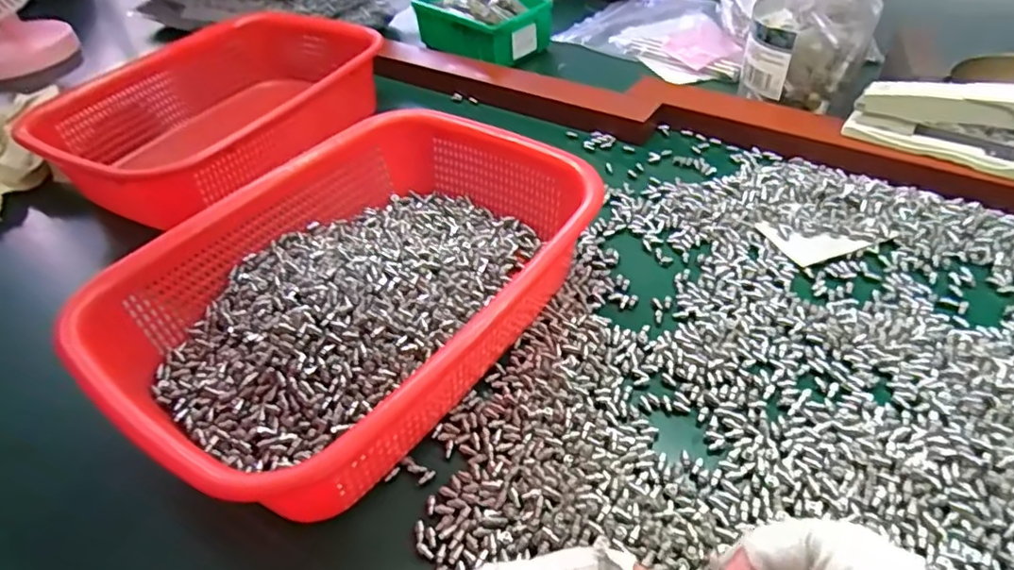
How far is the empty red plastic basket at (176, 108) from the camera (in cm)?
57.1
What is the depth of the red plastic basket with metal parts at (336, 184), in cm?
37.1
